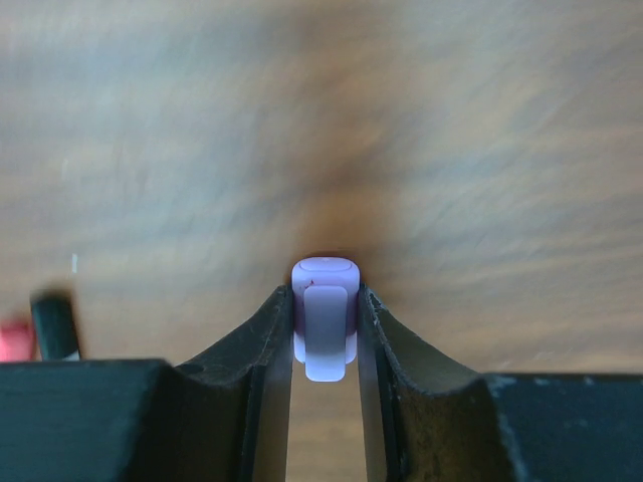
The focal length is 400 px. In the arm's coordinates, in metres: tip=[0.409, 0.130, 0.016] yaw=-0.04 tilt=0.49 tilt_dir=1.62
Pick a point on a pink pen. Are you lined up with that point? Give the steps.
Pink pen: pixel (325, 281)
Spot straight below the gripper: (325, 294)
Gap right in the picture ≈ 0.001 m
Gap up in the picture ≈ 0.011 m
Picture right, in the arm's axes = (cos(yaw), sin(yaw)) = (cos(-0.04), sin(-0.04)) = (0.999, -0.040)
Picture up, in the arm's axes = (-sin(yaw), cos(yaw)) = (0.040, 0.999)
Move = gap right × picture right + gap up × picture up = 0.001 × (0.999, -0.040) + 0.011 × (0.040, 0.999) = (0.001, 0.011) m
Target = tip + move = (0.409, 0.130) + (0.001, 0.011) = (0.410, 0.141) m
Distance to move = √(0.001² + 0.011²) = 0.011 m
Lined up (within 0.02 m)? 0.011 < 0.02, so yes
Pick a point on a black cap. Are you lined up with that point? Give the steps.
Black cap: pixel (52, 311)
Spot straight below the gripper: (325, 294)
Gap right in the picture ≈ -0.105 m
Gap up in the picture ≈ -0.007 m
Picture right, in the arm's axes = (cos(yaw), sin(yaw)) = (cos(-0.04), sin(-0.04)) = (0.999, -0.040)
Picture up, in the arm's axes = (-sin(yaw), cos(yaw)) = (0.040, 0.999)
Move = gap right × picture right + gap up × picture up = -0.105 × (0.999, -0.040) + (-0.007) × (0.040, 0.999) = (-0.105, -0.003) m
Target = tip + move = (0.409, 0.130) + (-0.105, -0.003) = (0.304, 0.127) m
Distance to move = √((-0.105)² + (-0.003)²) = 0.105 m
Lined up (within 0.02 m)? 0.105 ≥ 0.02, so no
